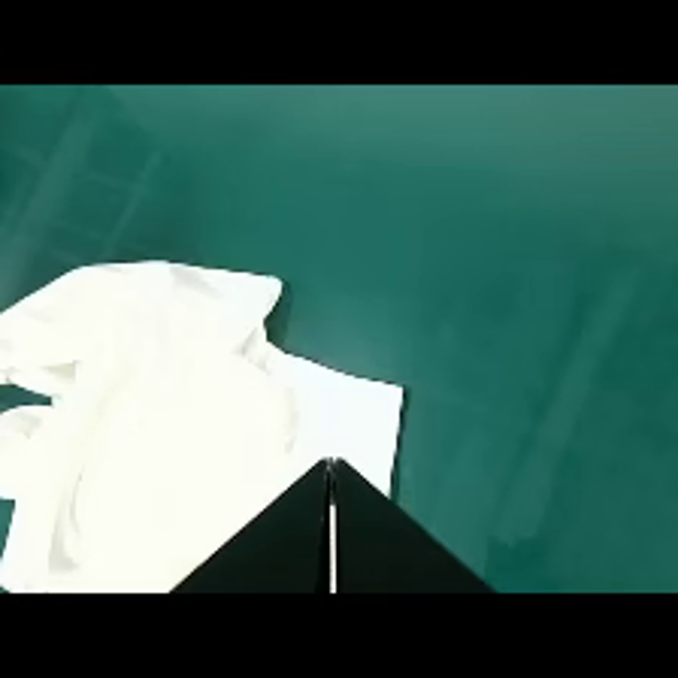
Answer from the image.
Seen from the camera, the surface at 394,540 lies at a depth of 12.2 cm.
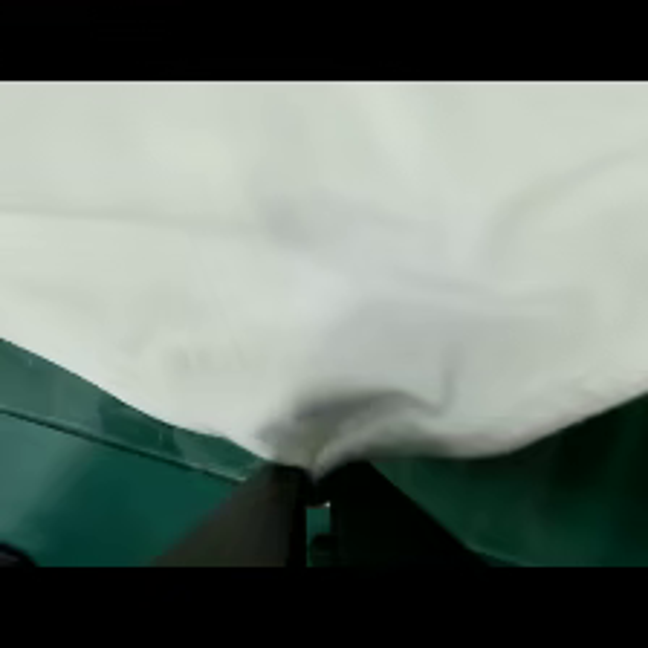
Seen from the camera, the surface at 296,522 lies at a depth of 12.5 cm.
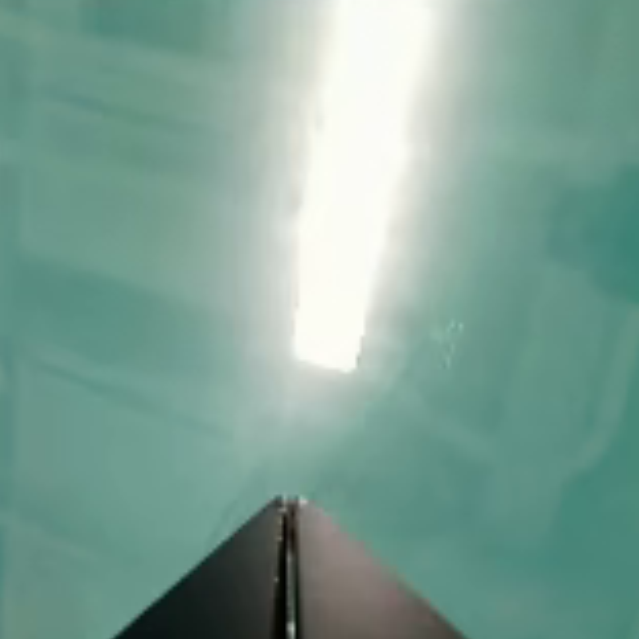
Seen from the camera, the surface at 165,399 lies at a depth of 34.8 cm.
